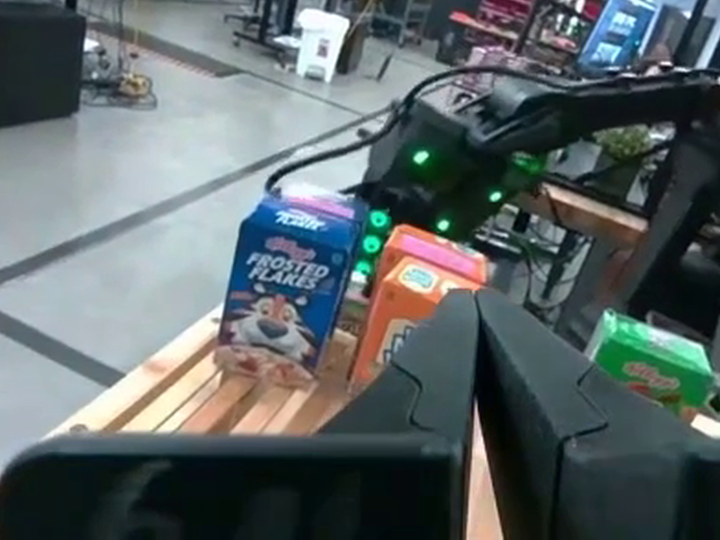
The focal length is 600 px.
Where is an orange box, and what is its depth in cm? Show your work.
Pixel: (417, 245)
Edge pixels: (382, 255), (480, 255)
Span in the image = 480 - 382 = 98 px
True span: about 7.1 cm
Depth = focal length * true span / span in the image = 600 * 7.1 / 98 = 43.5 cm
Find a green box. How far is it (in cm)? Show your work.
Pixel: (647, 357)
Edge pixels: (601, 330), (710, 391)
Span in the image = sqrt((710 - 601)^2 + (391 - 330)^2) = 125 px
True span: about 7.6 cm
Depth = focal length * true span / span in the image = 600 * 7.6 / 125 = 36.5 cm
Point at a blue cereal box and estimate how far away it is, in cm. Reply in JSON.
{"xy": [300, 234], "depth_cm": 39.0}
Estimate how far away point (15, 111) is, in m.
2.998
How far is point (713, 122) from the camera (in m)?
0.564
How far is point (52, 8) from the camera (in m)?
3.090
